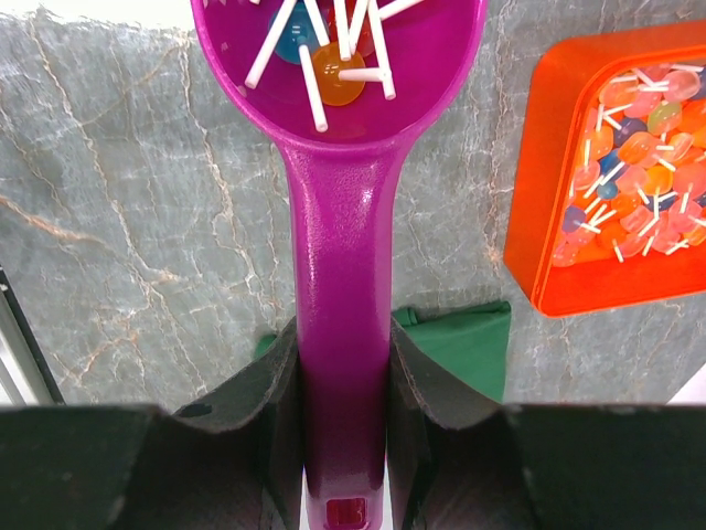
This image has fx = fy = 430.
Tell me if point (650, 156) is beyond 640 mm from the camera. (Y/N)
N
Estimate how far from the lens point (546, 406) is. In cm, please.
It's roughly 3.5 cm from the lens.
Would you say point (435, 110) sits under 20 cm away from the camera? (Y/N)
Y
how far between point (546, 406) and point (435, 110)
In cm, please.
About 6.8 cm.
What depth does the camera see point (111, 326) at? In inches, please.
Its depth is about 13.7 in.
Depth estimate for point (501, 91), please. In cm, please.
The camera is 27.3 cm from point (501, 91).
